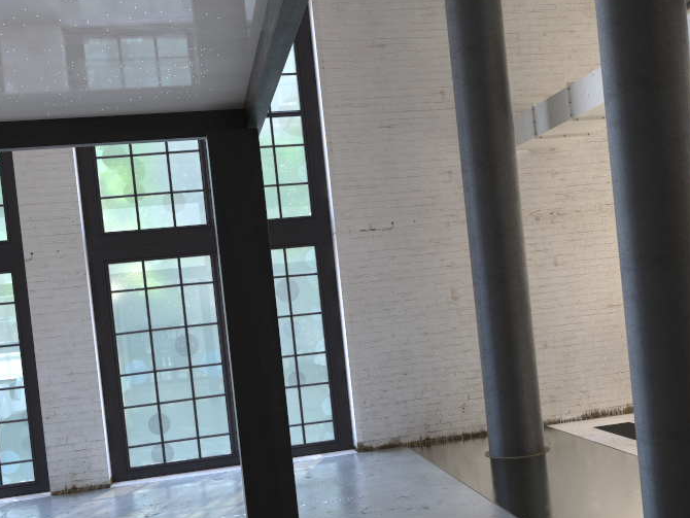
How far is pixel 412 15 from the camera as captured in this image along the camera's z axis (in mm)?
9748

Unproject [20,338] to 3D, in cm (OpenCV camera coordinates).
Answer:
(-319, 79, 920)

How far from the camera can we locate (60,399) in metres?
8.97

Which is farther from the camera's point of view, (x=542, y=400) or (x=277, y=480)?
(x=542, y=400)

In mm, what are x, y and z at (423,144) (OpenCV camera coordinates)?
(836, -1204, 9695)

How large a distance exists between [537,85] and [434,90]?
3.81ft

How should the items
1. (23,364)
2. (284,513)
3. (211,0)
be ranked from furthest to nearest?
(23,364)
(284,513)
(211,0)

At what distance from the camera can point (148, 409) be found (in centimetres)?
941

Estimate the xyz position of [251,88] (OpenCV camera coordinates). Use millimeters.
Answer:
(-257, -474, 2599)

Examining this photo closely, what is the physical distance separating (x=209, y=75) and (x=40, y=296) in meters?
6.98

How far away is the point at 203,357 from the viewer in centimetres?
953

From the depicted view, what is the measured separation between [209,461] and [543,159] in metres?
4.79

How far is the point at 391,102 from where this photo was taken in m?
9.66

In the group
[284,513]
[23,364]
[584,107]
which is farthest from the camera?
[23,364]

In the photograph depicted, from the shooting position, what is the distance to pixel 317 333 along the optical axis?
9.73 meters

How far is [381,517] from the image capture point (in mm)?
6573

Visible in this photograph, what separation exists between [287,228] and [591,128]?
3.25 metres

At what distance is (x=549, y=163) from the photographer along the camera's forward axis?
9910 mm

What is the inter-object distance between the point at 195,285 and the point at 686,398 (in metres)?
5.64

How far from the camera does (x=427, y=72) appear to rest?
974 cm

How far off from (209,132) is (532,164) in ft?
24.4

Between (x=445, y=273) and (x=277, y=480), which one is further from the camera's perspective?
(x=445, y=273)

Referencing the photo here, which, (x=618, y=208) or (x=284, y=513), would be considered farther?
(x=618, y=208)
